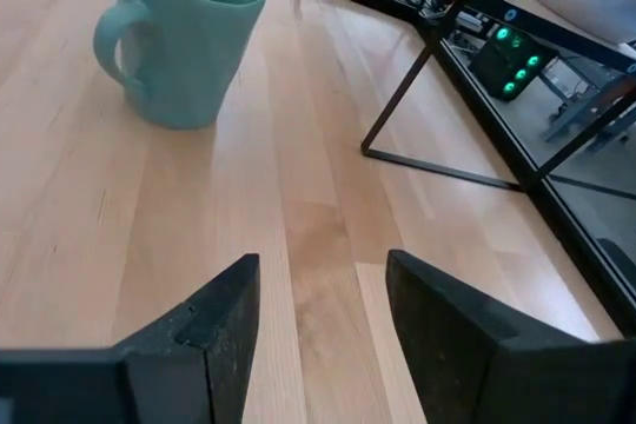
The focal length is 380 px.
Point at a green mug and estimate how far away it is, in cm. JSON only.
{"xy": [185, 59], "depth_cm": 21.8}
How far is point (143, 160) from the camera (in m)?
0.237
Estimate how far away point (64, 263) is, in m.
0.178
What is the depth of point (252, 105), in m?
0.319
